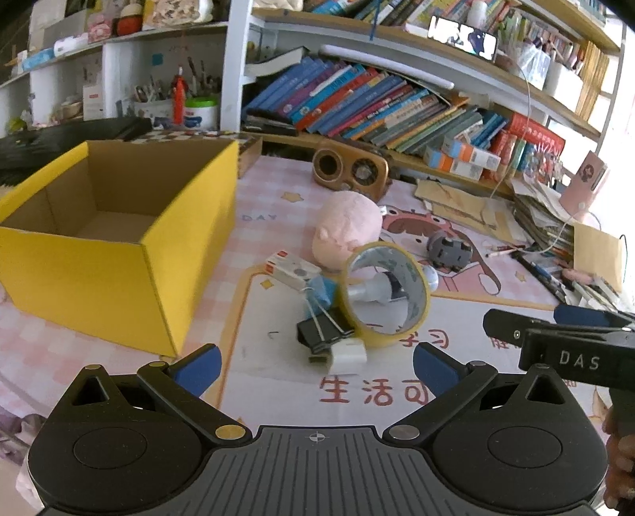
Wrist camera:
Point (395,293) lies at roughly 0.30 m from the camera.
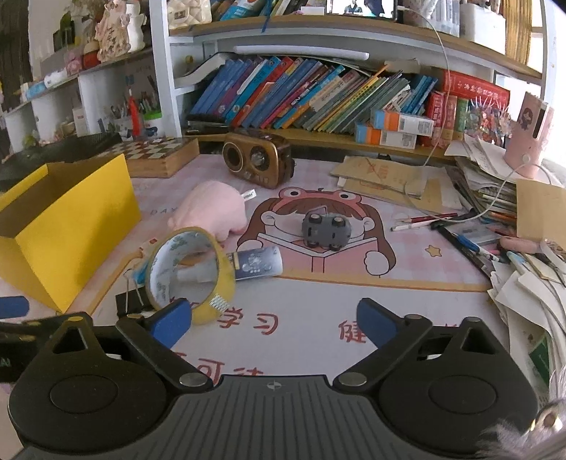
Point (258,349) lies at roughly 0.23 m from the camera.
